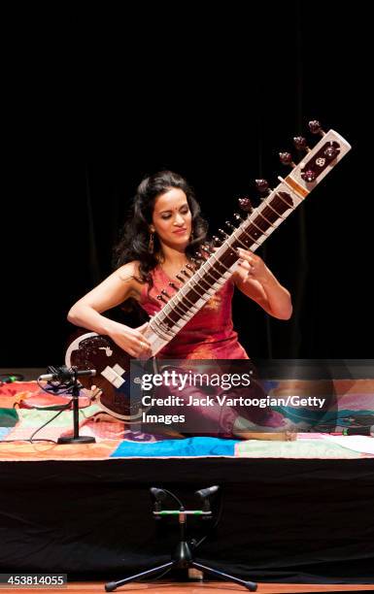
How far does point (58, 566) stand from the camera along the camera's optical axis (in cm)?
517

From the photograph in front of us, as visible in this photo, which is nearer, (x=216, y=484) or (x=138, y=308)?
(x=216, y=484)

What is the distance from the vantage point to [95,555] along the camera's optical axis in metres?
5.18

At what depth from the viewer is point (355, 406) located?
6527mm

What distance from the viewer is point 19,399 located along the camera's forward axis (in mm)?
6875

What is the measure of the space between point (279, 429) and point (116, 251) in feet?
4.02

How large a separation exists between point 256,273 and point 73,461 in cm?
95

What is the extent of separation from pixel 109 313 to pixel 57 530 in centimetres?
302

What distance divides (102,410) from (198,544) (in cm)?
100

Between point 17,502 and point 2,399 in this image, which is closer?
point 17,502

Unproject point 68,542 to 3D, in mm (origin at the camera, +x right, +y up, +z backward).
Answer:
(-348, -721, -5211)

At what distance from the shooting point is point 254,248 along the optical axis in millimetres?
5652

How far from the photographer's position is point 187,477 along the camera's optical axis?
514 cm

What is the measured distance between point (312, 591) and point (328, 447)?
19.9 inches

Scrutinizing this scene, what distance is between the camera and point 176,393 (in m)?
5.49

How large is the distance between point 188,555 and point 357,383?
2.10m

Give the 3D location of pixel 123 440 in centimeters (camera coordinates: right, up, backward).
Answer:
(-20, -46, -566)

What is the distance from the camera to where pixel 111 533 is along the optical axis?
17.1ft

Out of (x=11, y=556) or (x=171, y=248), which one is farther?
(x=171, y=248)

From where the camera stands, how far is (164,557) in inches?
203

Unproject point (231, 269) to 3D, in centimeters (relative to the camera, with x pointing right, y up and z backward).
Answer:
(14, 9, -569)
